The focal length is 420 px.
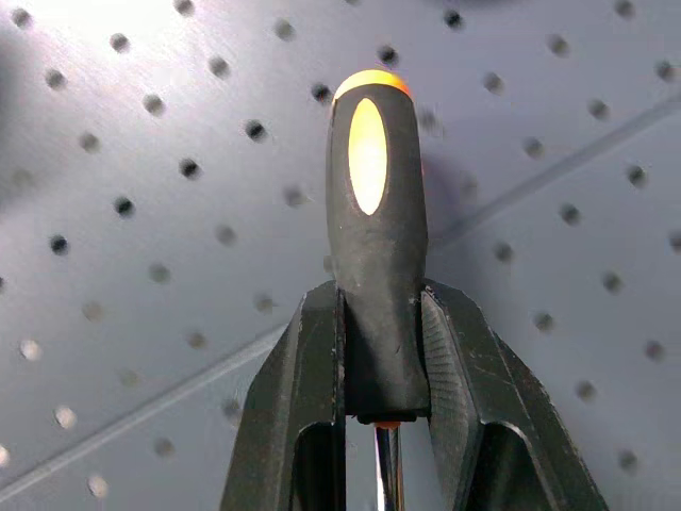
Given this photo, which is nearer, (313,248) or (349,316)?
(349,316)

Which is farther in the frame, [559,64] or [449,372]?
[559,64]

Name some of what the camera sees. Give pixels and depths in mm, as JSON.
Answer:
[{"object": "screwdriver", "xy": [372, 213], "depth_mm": 88}]

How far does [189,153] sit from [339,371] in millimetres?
117

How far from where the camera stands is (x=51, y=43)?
6.02 inches

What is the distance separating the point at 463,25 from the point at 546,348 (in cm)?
12.4

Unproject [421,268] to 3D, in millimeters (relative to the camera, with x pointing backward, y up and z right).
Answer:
(-90, -3, 18)

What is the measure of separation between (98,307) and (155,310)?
0.02m

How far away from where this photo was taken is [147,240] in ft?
0.50

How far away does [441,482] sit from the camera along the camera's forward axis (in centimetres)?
7.2

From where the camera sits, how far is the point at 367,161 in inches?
3.60

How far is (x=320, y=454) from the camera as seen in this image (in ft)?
0.20

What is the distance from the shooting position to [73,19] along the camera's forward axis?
6.03 inches

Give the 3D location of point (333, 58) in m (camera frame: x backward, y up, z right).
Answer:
(-0.154, 0.074, -0.002)

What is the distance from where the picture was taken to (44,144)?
0.15 meters

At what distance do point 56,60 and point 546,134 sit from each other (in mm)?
184

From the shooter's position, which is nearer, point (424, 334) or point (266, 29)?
point (424, 334)

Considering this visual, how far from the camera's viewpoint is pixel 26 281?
152mm
